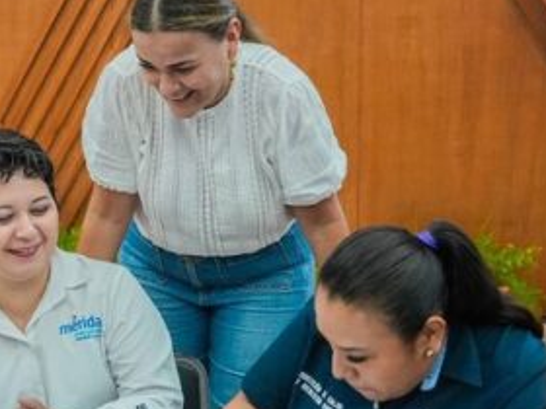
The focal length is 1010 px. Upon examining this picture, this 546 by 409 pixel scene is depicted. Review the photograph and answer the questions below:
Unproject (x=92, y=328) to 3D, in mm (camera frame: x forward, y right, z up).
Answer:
(2025, -363, -250)

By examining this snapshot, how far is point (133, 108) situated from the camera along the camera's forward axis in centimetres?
253

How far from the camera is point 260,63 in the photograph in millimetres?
2454

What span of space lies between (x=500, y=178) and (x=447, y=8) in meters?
0.78

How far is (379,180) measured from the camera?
4.74 metres

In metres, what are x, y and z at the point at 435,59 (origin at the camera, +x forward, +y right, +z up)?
(4.60, 0.70, 0.64)

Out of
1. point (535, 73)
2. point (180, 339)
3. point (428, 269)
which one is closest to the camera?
point (428, 269)

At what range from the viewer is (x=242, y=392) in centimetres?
190

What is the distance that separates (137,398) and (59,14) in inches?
125

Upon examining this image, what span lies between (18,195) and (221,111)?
657 mm

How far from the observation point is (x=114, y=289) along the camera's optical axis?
6.78 ft

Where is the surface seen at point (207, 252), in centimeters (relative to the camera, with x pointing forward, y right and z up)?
(254, -16, -12)

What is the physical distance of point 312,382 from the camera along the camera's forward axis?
1.82 metres

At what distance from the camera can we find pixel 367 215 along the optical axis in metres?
4.80

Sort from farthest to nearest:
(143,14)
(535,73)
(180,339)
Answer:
(535,73) > (180,339) > (143,14)

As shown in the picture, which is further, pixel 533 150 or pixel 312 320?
pixel 533 150

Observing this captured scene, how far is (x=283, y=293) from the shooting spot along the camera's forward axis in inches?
102

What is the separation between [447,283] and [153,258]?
3.56 ft

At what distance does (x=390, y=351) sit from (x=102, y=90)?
120 centimetres

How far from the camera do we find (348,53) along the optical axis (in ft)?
15.2

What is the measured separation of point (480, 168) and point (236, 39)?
8.21 ft
